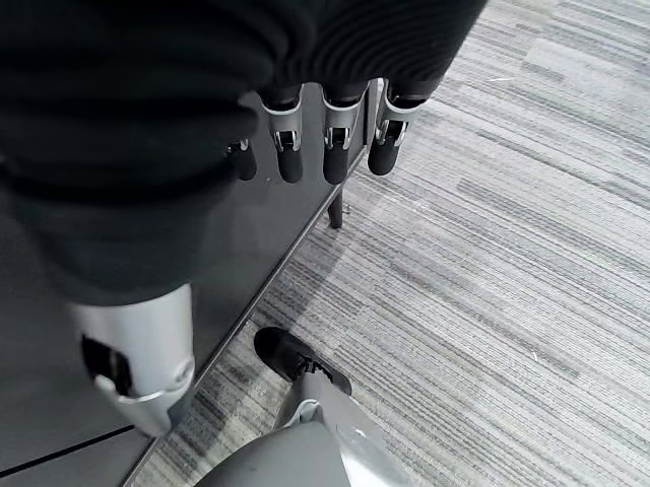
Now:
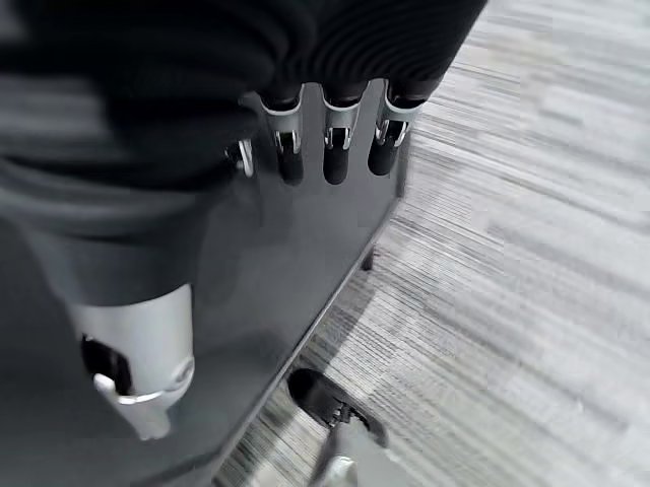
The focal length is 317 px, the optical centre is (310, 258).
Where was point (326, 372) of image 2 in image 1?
[292, 330]
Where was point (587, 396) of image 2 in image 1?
[542, 347]
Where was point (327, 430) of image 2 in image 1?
[292, 384]
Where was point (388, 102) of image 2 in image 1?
on the gripper
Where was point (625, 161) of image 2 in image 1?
[598, 118]
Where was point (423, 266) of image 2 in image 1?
[392, 224]
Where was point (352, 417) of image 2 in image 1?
[317, 370]
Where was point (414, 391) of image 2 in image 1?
[379, 345]
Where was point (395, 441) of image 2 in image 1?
[359, 392]
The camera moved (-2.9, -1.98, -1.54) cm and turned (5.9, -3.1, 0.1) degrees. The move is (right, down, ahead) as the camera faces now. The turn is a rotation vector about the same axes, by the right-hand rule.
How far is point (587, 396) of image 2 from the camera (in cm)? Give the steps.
In image 1: (542, 347)
Lens distortion: small
Without the rotation = (542, 347) rotated by (-5.9, 3.1, -0.1) degrees = (579, 388)
Disparity in x = 579 - 587 = -8 px, too small to triangulate
Depth ~ 50.2 cm
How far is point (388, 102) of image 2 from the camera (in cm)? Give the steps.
In image 1: it moves with the camera, so can't triangulate
Depth ~ 11.5 cm
